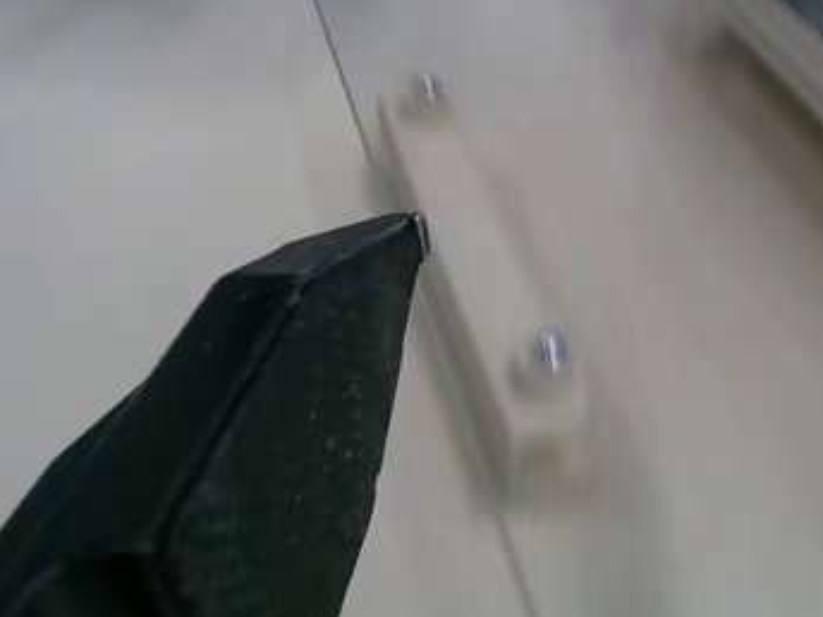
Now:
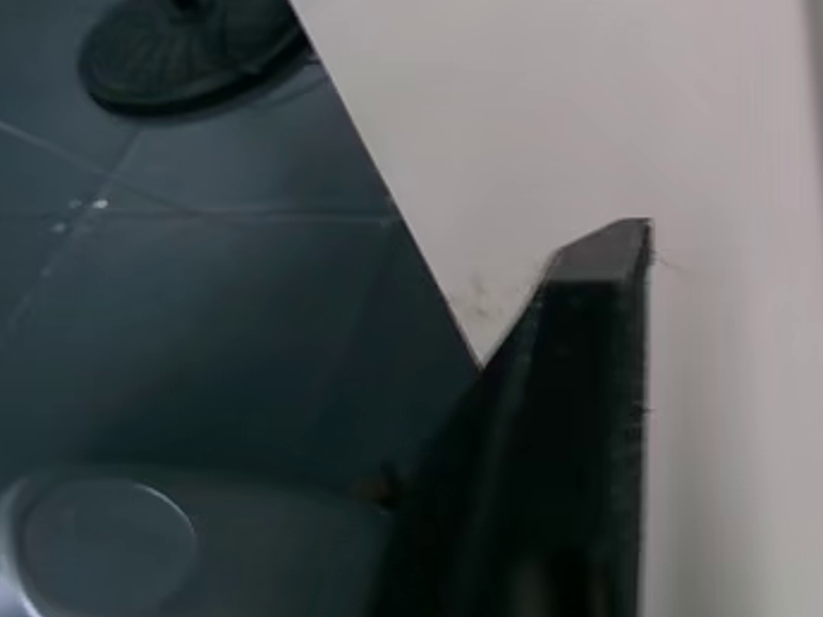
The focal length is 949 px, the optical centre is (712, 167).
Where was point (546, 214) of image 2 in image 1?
out of view
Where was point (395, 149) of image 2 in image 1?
out of view
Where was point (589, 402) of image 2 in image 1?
on the gripper
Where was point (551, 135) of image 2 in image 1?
out of view
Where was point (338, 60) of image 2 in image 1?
out of view
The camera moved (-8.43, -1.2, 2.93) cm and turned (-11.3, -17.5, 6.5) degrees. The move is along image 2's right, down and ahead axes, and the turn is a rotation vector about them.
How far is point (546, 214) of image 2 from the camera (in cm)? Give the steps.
In image 1: out of view, so can't triangulate
Depth ~ 23.7 cm
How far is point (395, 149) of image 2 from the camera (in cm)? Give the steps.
In image 1: out of view, so can't triangulate
Depth ~ 25.9 cm
